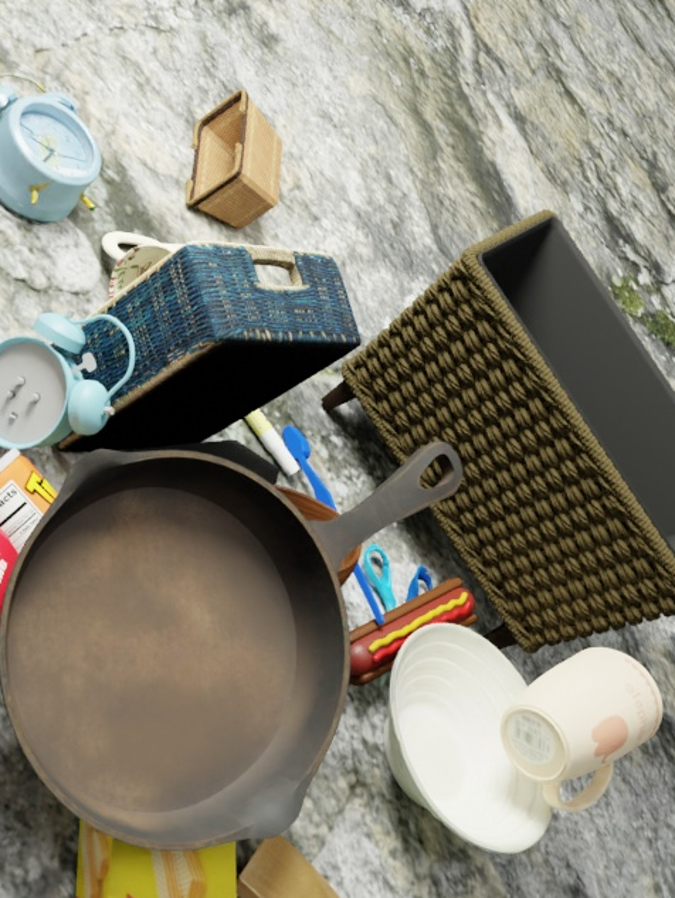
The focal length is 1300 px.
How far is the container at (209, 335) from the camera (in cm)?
89.5
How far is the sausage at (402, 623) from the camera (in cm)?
101.6
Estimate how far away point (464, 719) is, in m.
0.957
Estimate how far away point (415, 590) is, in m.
1.045
